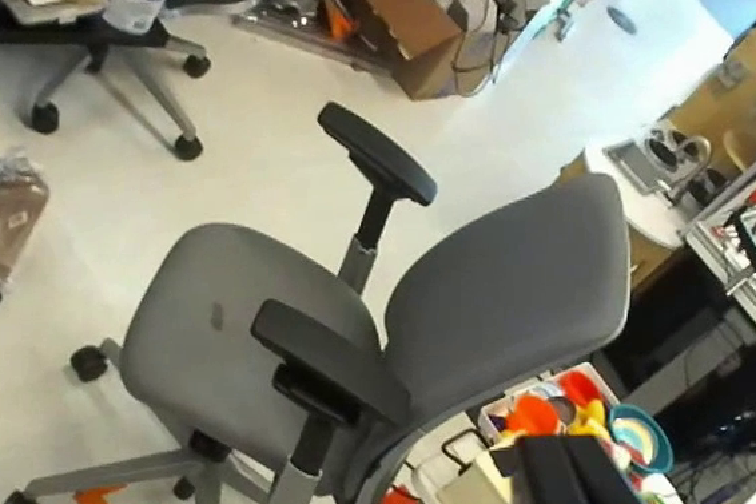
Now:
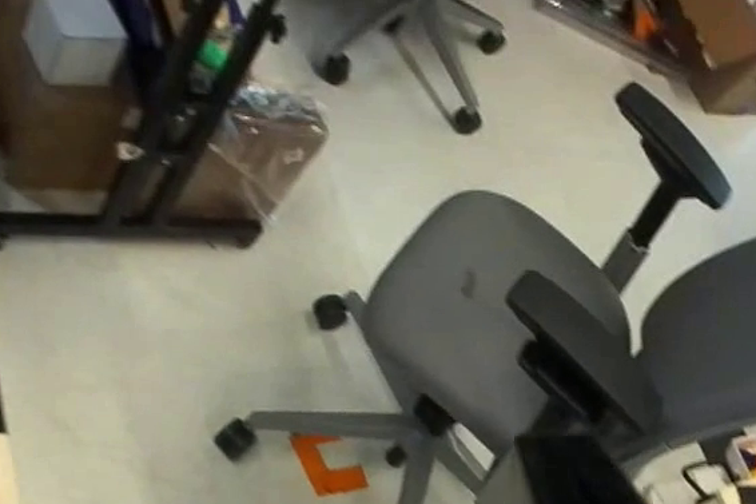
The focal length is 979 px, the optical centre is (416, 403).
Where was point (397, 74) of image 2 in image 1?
[109, 112]
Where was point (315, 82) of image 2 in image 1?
[26, 135]
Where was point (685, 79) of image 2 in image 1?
[388, 72]
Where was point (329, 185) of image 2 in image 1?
[62, 236]
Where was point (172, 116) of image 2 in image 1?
out of view
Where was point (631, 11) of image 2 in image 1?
[324, 15]
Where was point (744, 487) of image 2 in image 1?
[496, 449]
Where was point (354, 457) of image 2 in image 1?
[143, 500]
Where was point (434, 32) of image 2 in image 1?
[138, 66]
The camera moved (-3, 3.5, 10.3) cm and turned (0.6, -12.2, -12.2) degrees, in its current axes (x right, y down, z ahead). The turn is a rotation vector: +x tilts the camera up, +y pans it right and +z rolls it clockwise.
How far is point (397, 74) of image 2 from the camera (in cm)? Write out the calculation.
Same point in image 1: (109, 112)
Lens distortion: small
Corrected for the turn = (109, 112) rotated by (-0.6, 12.2, 12.2) degrees = (389, 99)
Parallax in y = 99 - 74 = 25 px
Pixels from centre = 99 - 403 = -304 px
Depth = (focal length * move down - pixels from centre * move ahead) / parallax = (979 * 3.5 - (-304) * 10.3) / 25 = (3426.5 - (-3131.2)) / 25 = 6557.7 / 25 = 262.3 cm
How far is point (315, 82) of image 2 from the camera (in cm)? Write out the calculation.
Same point in image 1: (26, 135)
Lens distortion: small
Corrected for the turn = (26, 135) rotated by (-0.6, 12.2, 12.2) degrees = (310, 109)
Parallax in y = 109 - 82 = 27 px
Pixels from centre = 109 - 403 = -294 px
Depth = (focal length * move down - pixels from centre * move ahead) / parallax = (979 * 3.5 - (-294) * 10.3) / 27 = (3426.5 - (-3028.2)) / 27 = 6454.7 / 27 = 239.1 cm
